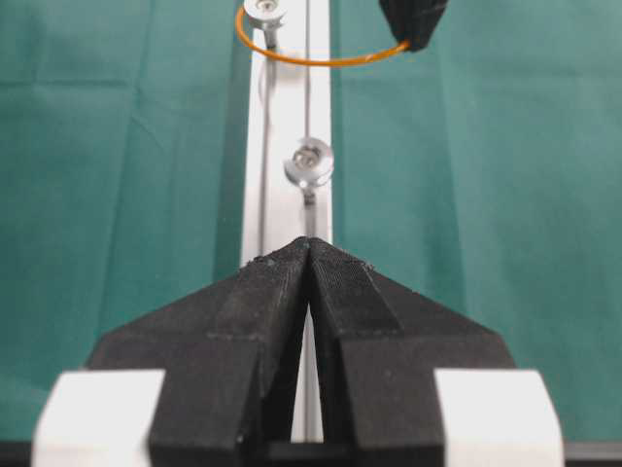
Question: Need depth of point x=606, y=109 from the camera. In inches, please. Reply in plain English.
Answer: Relative to the camera, point x=606, y=109 sits at a depth of 19.5 inches.

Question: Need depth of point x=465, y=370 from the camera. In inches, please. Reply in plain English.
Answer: Relative to the camera, point x=465, y=370 sits at a depth of 2.3 inches.

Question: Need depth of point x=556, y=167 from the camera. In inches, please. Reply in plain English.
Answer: Relative to the camera, point x=556, y=167 sits at a depth of 18.5 inches.

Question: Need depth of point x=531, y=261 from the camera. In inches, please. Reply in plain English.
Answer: Relative to the camera, point x=531, y=261 sits at a depth of 16.9 inches.

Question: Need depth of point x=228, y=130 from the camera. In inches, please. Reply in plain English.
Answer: Relative to the camera, point x=228, y=130 sits at a depth of 19.5 inches.

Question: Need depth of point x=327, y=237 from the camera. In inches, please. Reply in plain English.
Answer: Relative to the camera, point x=327, y=237 sits at a depth of 17.0 inches.

